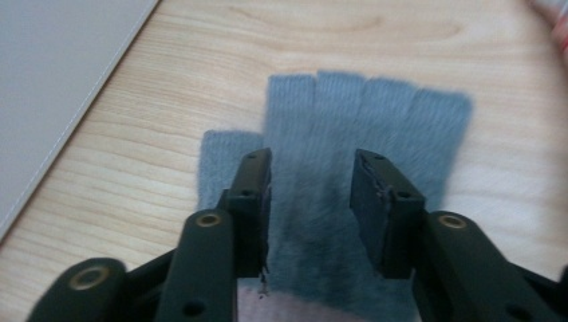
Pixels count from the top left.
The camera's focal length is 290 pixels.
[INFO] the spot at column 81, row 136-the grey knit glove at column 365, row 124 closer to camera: The grey knit glove at column 365, row 124
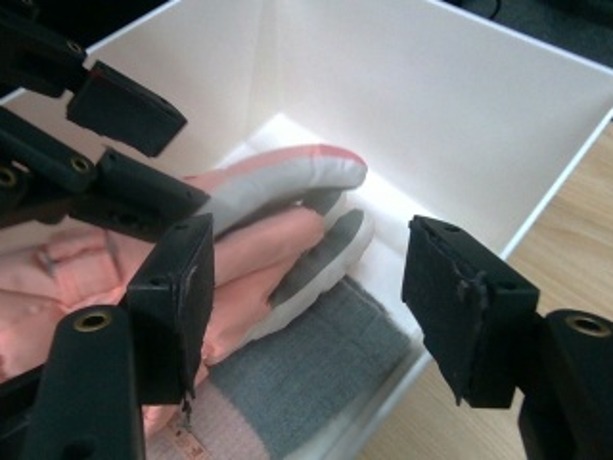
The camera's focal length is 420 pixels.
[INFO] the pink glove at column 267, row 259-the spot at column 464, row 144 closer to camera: The pink glove at column 267, row 259
